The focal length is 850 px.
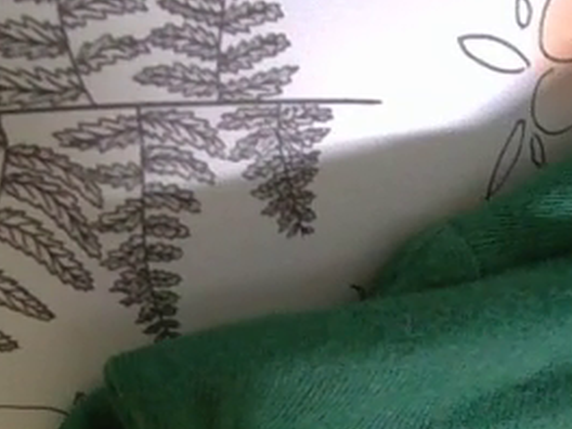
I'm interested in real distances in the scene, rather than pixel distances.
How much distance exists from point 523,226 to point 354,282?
0.021 meters

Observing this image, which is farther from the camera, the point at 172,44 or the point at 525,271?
the point at 525,271

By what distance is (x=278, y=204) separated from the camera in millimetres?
92

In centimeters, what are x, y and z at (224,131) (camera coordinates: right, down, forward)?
(-0.6, -0.8, 8.5)

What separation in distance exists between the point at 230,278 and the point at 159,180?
0.015m

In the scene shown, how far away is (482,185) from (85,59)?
0.053m

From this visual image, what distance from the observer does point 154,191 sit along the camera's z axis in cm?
8.4

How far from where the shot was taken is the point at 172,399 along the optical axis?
85 mm

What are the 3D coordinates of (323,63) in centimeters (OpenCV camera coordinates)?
(0.4, -1.5, 8.8)

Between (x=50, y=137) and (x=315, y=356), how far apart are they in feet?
0.119

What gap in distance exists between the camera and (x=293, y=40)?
8.5 cm

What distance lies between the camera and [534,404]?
104 millimetres

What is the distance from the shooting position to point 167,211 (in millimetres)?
85

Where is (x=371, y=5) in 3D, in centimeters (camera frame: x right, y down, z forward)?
(0.8, -2.1, 8.8)

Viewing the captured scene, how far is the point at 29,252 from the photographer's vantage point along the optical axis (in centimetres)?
7.9

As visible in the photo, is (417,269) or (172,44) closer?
(172,44)

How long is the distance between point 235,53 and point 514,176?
0.144 ft

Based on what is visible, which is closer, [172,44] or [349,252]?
[172,44]

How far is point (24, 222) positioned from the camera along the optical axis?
3.06 inches

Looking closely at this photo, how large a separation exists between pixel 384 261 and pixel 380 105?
2.0cm

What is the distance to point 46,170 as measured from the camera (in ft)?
0.251
